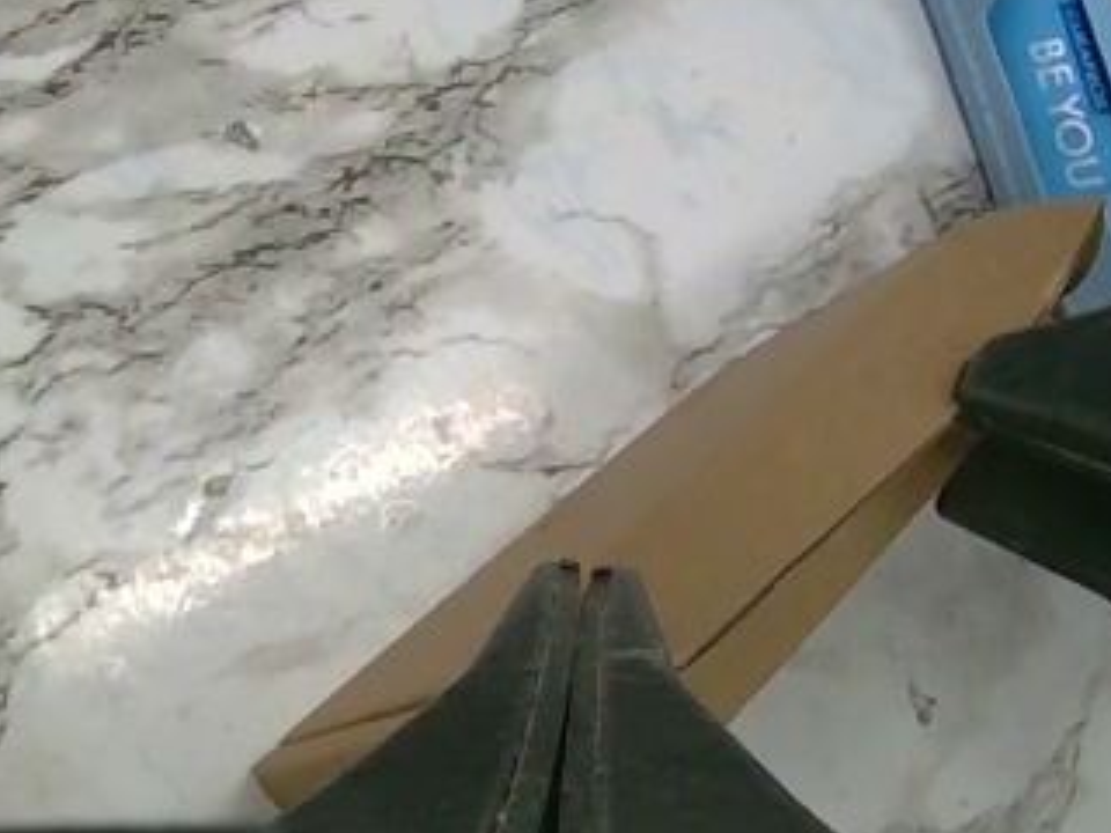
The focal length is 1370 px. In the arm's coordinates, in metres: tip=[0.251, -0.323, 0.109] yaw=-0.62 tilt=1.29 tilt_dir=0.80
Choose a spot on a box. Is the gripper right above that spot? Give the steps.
Box: pixel (1064, 119)
Where the gripper would land: (329, 735)
Offset right in the picture ≈ 0.171 m
Offset up in the picture ≈ 0.165 m
Picture right, in the arm's axes = (cos(yaw), sin(yaw)) = (cos(-0.62), sin(-0.62)) = (0.814, -0.581)
Picture up, in the arm's axes = (-sin(yaw), cos(yaw)) = (0.581, 0.814)
Move = offset right × picture right + offset up × picture up = 0.171 × (0.814, -0.581) + 0.165 × (0.581, 0.814) = (0.235, 0.035) m
Target = tip + move = (0.251, -0.323) + (0.235, 0.035) = (0.486, -0.288) m
Distance to move = √(0.235² + 0.035²) = 0.238 m
Lined up (within 0.02 m)? 0.238 ≥ 0.02, so no
